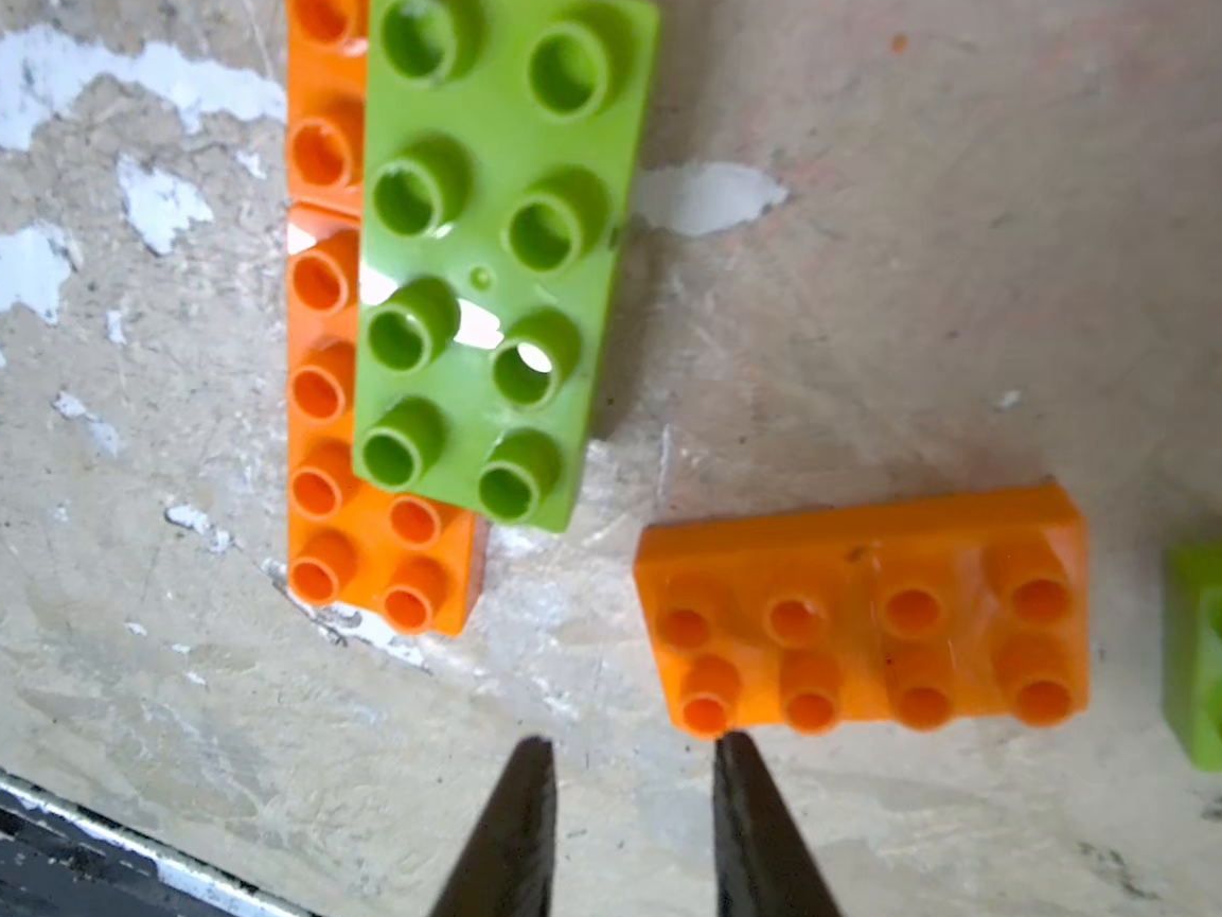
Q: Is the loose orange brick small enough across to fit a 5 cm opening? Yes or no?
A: Yes.
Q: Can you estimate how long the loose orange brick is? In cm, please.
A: I make the loose orange brick about 6.1 cm.
